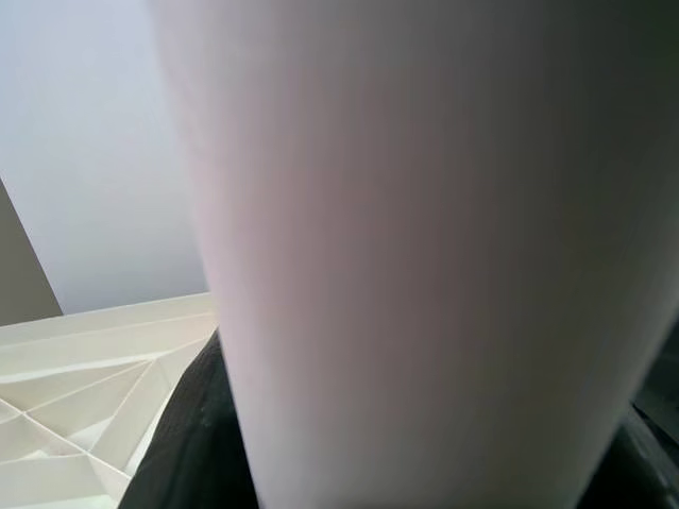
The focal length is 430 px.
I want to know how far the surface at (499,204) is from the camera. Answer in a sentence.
The surface at (499,204) sits 4.6 cm from the camera.

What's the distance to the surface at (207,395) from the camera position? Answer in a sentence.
The surface at (207,395) appears at a camera distance of 7.0 cm.

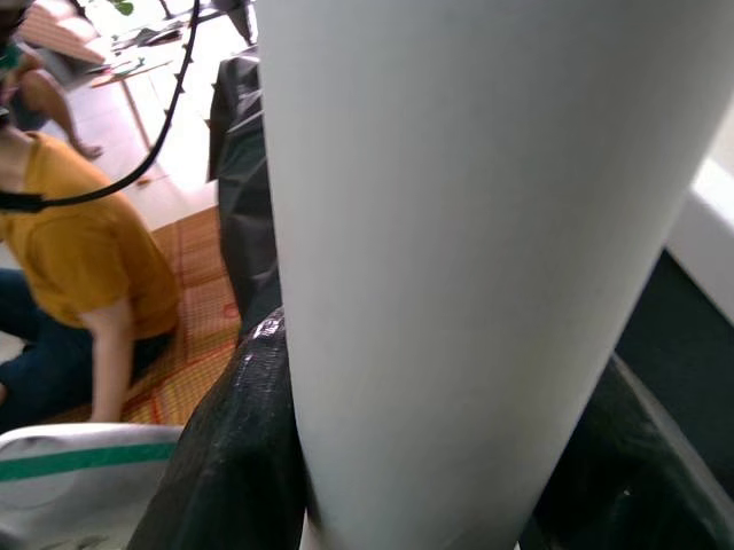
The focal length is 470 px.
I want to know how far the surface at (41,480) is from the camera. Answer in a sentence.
The surface at (41,480) sits 27.5 cm from the camera.

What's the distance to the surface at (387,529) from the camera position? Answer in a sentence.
The surface at (387,529) appears at a camera distance of 6.0 cm.

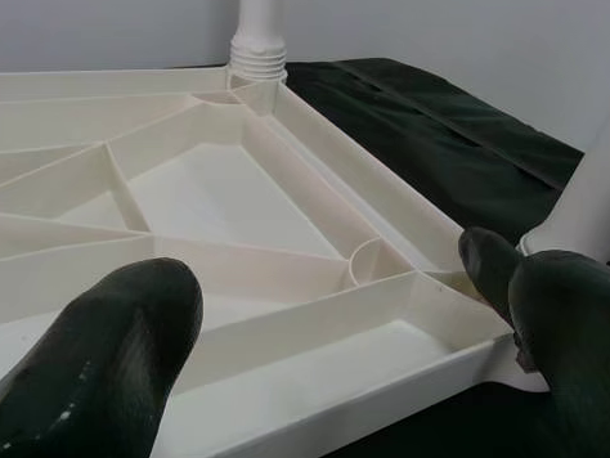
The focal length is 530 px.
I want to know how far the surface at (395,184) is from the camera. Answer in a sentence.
The surface at (395,184) sits 33.7 cm from the camera.

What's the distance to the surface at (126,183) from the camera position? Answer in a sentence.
The surface at (126,183) appears at a camera distance of 31.1 cm.

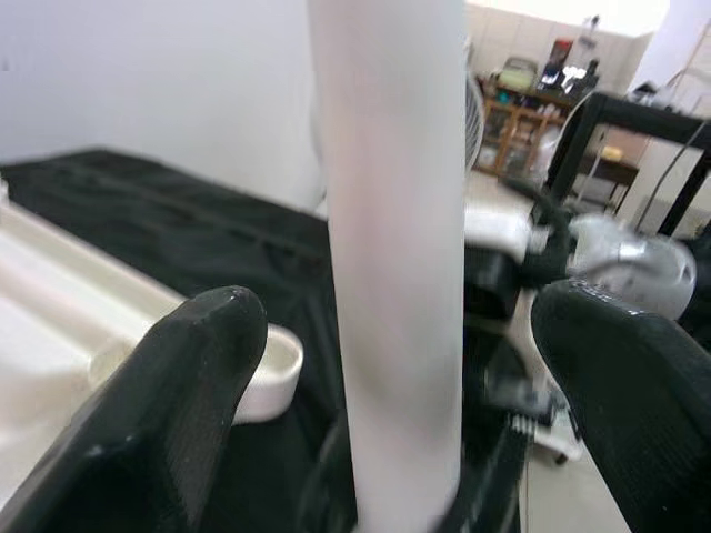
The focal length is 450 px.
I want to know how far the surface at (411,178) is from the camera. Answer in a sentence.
The surface at (411,178) sits 9.2 cm from the camera.

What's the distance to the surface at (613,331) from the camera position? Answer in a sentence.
The surface at (613,331) appears at a camera distance of 7.7 cm.

